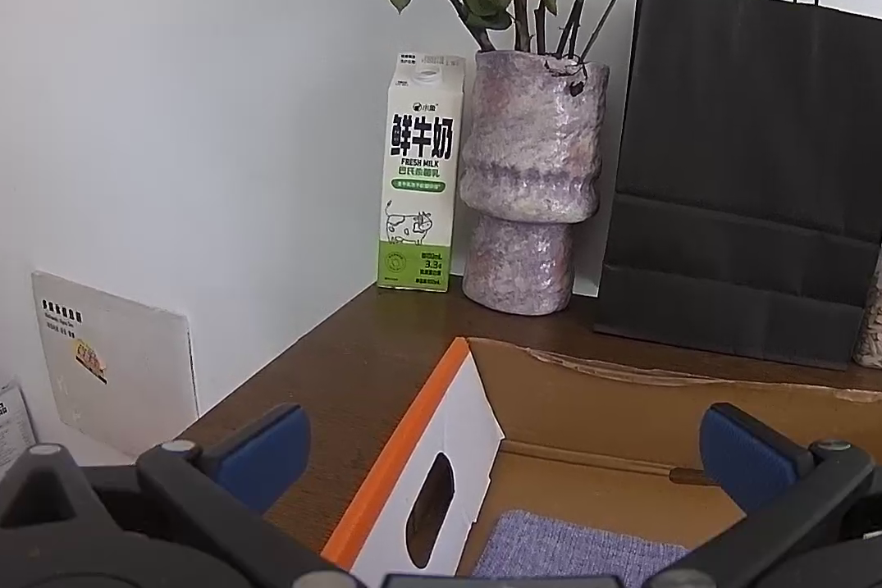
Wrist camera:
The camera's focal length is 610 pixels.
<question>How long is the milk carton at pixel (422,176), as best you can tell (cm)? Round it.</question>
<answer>Somewhere around 24 centimeters.</answer>
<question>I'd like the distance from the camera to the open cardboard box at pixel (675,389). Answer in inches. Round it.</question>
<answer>13 inches from the camera.</answer>
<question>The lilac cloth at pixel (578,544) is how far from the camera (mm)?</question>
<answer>275 millimeters.</answer>
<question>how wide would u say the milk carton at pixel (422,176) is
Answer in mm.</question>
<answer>72 millimeters or so.</answer>
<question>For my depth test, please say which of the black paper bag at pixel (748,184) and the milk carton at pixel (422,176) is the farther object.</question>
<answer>I think the milk carton.</answer>
